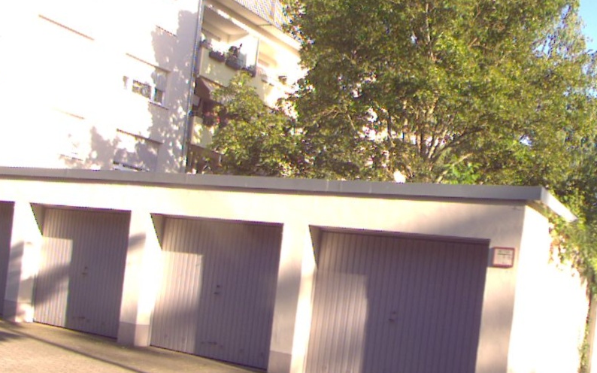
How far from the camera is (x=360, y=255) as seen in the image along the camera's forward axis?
9283 mm

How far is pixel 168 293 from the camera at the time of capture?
1111cm

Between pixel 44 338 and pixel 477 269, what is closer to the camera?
pixel 477 269

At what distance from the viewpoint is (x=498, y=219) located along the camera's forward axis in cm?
798

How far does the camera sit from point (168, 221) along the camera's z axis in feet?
37.3

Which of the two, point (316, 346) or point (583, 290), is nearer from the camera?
point (316, 346)

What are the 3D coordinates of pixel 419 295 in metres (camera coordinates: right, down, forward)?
(1.44, 1.25, 8.70)

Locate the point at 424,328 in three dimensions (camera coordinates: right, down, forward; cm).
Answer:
(149, 160, 858)

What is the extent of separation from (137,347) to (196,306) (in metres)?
1.10

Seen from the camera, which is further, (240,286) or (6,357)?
(240,286)

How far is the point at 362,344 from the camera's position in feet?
29.6

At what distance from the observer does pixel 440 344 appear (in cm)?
841

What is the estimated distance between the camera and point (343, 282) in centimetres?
935

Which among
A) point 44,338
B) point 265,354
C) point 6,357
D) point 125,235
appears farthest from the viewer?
point 125,235

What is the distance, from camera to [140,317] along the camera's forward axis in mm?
11031

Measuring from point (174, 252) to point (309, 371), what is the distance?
2971 mm

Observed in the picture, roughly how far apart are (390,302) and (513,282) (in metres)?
1.70

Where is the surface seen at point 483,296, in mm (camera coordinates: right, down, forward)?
(2112, 1197, 8224)

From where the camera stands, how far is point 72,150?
89.9 feet

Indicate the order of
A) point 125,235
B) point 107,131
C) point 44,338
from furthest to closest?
point 107,131 → point 125,235 → point 44,338

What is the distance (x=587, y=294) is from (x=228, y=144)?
32.3ft

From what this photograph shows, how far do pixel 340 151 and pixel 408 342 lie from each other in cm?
795

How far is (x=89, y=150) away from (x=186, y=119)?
5.08m
